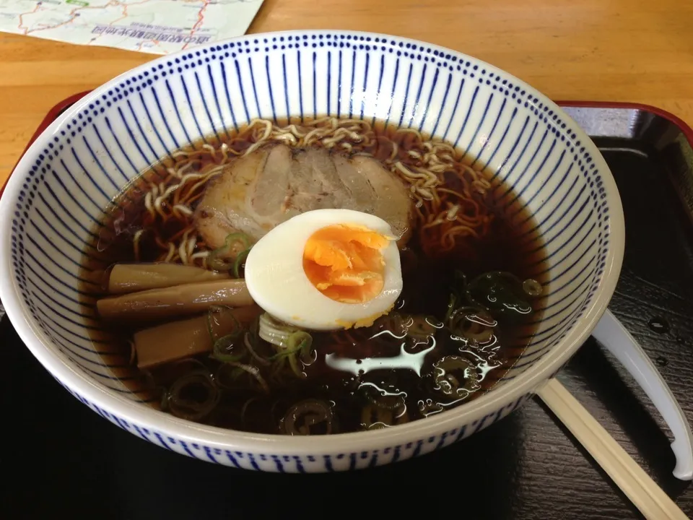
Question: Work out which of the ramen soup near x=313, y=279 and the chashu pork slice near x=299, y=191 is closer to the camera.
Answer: The ramen soup is closer to the camera.

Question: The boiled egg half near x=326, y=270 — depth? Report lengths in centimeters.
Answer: Approximately 24.0 centimeters.

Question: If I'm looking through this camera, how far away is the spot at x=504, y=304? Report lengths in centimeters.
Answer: Roughly 24.1 centimeters from the viewpoint.

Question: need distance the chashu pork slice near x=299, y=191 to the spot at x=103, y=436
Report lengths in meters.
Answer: Looks like 0.111 meters.

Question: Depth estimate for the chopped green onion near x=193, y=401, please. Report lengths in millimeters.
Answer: Depth: 220 millimeters.

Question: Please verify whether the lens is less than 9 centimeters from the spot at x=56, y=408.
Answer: No.

